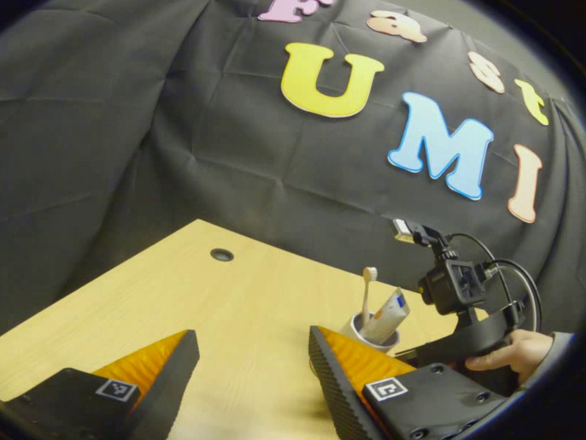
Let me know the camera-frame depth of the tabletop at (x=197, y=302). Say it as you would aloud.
thirty-nine centimetres
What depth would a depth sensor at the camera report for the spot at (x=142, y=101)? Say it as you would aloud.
sixty-nine centimetres
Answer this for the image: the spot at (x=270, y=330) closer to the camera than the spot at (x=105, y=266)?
yes
